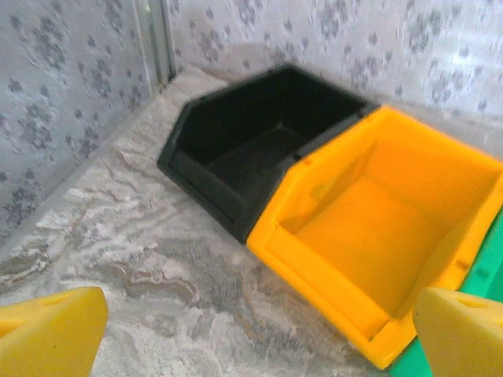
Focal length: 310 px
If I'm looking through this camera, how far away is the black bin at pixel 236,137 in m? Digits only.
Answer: 0.342
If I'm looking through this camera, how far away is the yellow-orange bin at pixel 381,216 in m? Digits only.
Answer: 0.297
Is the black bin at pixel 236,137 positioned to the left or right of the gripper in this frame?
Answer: left
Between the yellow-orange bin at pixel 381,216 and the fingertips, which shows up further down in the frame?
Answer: the fingertips
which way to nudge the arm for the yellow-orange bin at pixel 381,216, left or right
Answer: right
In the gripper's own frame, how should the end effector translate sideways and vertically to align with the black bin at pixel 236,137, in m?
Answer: 0.025 to the left; 0.025 down
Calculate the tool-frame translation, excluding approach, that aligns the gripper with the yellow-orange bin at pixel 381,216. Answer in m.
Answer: 0.118 to the right; 0.080 down
